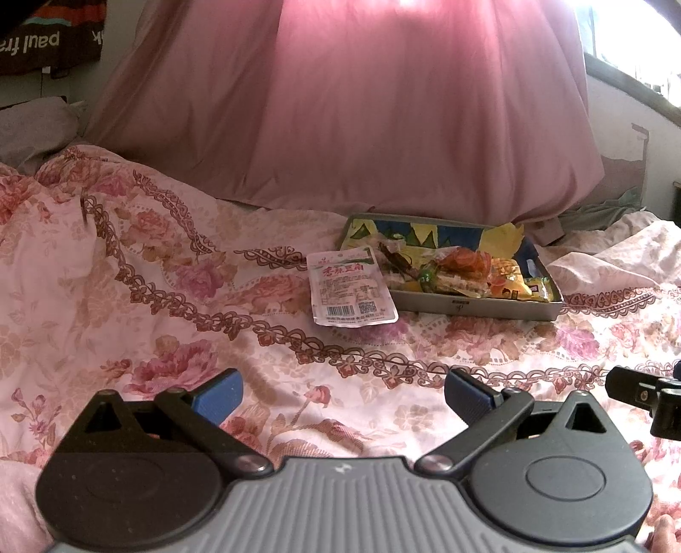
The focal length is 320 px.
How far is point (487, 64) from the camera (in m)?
0.487
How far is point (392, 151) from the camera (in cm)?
72.9
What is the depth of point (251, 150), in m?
0.764
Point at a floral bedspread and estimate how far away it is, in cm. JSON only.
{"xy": [171, 285], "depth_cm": 44.2}
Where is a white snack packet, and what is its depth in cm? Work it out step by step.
Location: (351, 294)
Edges: (311, 293), (385, 283)
Span in pixels = √((385 − 311)² + (293 − 283)²) = 75 px
Real span ≈ 9.7 cm
Distance from the camera = focal length × real span ÷ span in pixels = 320 × 9.7 ÷ 75 = 41.4 cm
